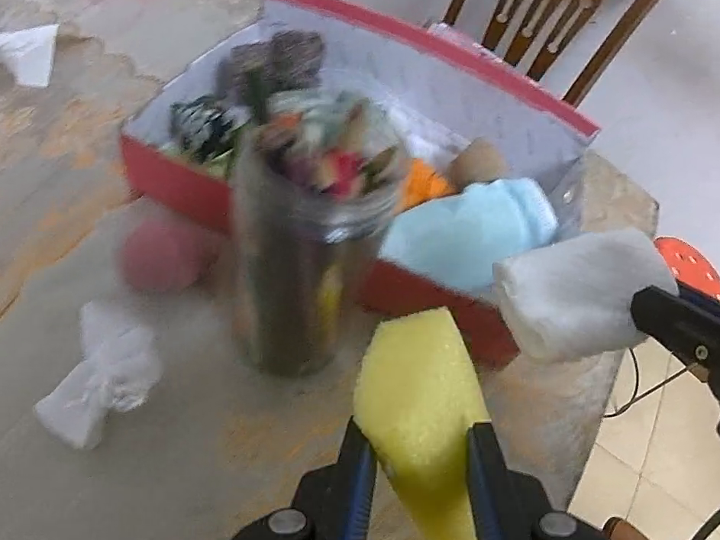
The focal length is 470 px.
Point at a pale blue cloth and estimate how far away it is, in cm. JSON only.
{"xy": [450, 241], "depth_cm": 26.8}
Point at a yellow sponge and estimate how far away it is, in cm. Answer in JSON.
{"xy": [416, 392], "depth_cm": 11.6}
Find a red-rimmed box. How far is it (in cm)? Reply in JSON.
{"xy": [416, 72], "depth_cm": 31.3}
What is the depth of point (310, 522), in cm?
7.9
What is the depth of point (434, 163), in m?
0.348
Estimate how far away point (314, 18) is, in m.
0.295
